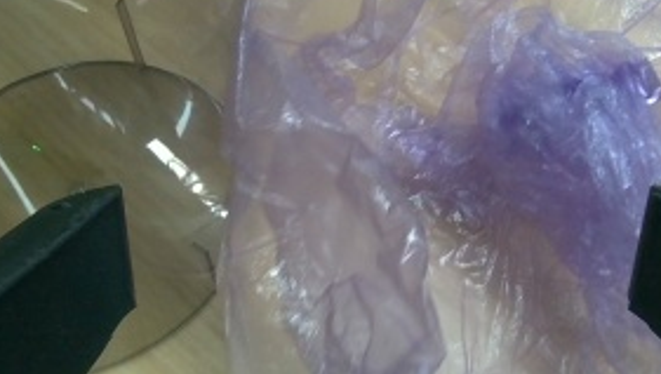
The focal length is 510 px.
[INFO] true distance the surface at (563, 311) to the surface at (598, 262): 2.6 centimeters.
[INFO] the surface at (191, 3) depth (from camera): 26.5 centimeters.
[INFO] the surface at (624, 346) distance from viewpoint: 19.1 centimeters.
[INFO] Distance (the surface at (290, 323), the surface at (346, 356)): 2.3 centimeters.
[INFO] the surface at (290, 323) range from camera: 18.7 centimeters.
